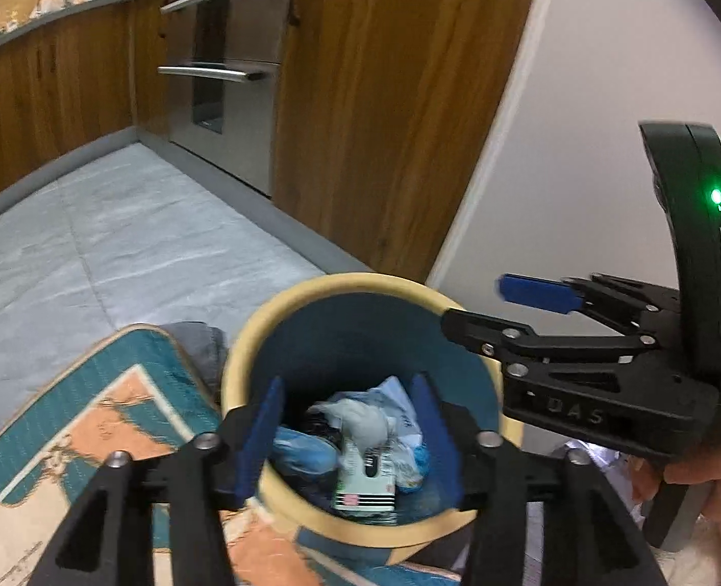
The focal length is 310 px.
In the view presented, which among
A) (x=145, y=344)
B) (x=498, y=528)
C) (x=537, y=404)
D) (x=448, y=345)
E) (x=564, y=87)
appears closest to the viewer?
(x=498, y=528)

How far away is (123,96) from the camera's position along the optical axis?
34.70 inches

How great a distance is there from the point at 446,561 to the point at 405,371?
0.994 ft

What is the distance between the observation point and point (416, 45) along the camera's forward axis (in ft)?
1.042

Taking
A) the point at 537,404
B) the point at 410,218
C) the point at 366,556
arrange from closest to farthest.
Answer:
the point at 537,404 → the point at 366,556 → the point at 410,218

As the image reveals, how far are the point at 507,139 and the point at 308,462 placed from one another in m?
0.367

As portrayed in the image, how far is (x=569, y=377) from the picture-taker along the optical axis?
8.9 cm

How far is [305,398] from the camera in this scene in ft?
1.239

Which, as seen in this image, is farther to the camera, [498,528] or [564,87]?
[564,87]

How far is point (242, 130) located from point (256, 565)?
0.759 m

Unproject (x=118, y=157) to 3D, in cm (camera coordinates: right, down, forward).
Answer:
(-105.2, -61.4, 97.9)

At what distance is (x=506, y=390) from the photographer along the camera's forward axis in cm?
9.7

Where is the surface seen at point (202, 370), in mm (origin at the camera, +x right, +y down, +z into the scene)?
(-180, 87, 318)

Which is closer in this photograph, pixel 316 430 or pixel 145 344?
pixel 145 344

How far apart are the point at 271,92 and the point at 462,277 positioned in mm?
500

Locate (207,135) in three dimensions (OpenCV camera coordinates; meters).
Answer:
(-0.414, -0.439, 0.713)

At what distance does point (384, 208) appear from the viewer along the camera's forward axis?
502mm

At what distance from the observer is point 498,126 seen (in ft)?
0.784

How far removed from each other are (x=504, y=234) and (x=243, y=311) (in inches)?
19.16

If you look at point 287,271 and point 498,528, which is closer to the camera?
point 498,528

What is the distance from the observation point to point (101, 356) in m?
0.221

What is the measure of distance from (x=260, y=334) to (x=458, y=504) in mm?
226

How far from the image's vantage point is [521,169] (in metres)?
0.243
